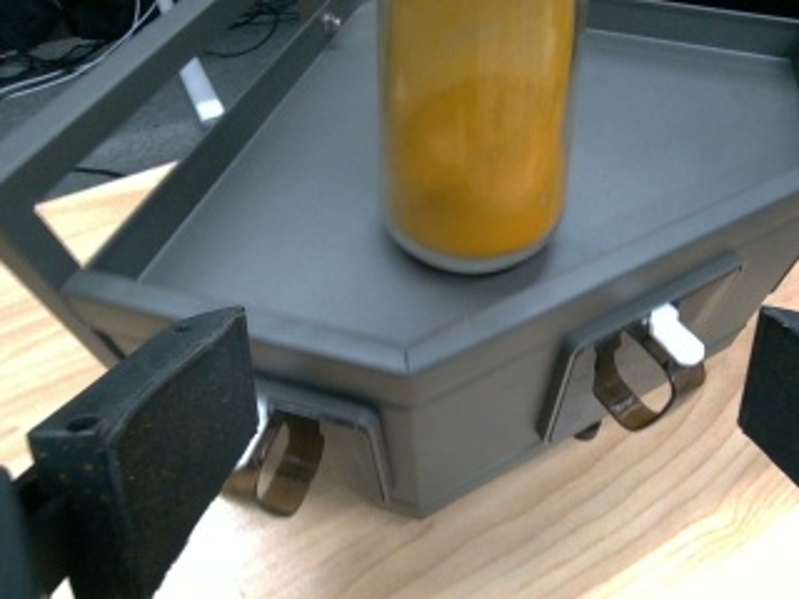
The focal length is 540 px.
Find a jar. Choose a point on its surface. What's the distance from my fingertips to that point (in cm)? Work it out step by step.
Where the fingertips would meet: at (488, 335), depth ~ 11.4 cm
Jar: at (475, 56), depth ~ 14.5 cm
Ahead = object depth - fingertip depth = 14.5 - 11.4 = 3.1 cm
Right of the fingertips ~ -0.1 cm
Down from the fingertips ~ -7.3 cm
Distance = sqrt(ahead**2 + right**2 + down**2) = sqrt(3.1**2 + (-0.1)**2 + (-7.3)**2) = 7.9 cm
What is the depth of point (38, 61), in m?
2.033
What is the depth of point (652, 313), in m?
0.194
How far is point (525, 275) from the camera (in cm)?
20.1
